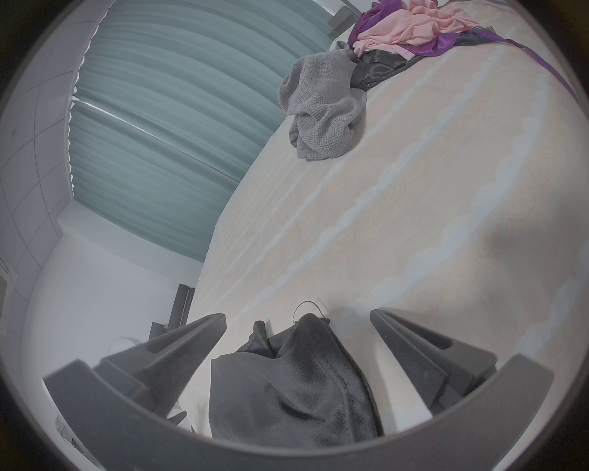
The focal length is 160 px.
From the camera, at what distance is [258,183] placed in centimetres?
55.2

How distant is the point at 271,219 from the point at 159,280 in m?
2.559

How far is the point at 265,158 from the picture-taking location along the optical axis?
707mm

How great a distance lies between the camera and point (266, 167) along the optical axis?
0.573 m

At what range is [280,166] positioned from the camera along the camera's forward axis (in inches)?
16.23

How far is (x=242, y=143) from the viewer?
1252 millimetres

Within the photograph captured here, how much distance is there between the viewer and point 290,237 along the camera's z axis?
0.707 ft

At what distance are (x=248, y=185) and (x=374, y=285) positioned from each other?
2.514 feet

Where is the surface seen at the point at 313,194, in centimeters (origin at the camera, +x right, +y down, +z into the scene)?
(2.7, -5.6, 21.2)

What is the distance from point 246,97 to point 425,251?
4.917ft

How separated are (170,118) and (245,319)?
169.1cm

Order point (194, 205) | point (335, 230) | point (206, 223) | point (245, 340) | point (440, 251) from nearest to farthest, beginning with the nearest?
point (440, 251) → point (335, 230) → point (245, 340) → point (194, 205) → point (206, 223)

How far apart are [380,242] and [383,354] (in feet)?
0.250

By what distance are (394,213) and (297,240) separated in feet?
0.389

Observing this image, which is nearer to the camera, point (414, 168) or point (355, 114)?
point (414, 168)

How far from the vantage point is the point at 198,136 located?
113.5cm

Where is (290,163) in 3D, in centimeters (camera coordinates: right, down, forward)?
(-0.7, -16.4, 34.4)

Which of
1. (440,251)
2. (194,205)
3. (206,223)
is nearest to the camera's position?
(440,251)

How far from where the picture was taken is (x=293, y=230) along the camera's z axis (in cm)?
21.7

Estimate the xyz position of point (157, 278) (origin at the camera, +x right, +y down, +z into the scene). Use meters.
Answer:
(-1.978, 0.619, 1.822)

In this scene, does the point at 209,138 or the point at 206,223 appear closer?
the point at 209,138

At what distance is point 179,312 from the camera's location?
175.6 centimetres
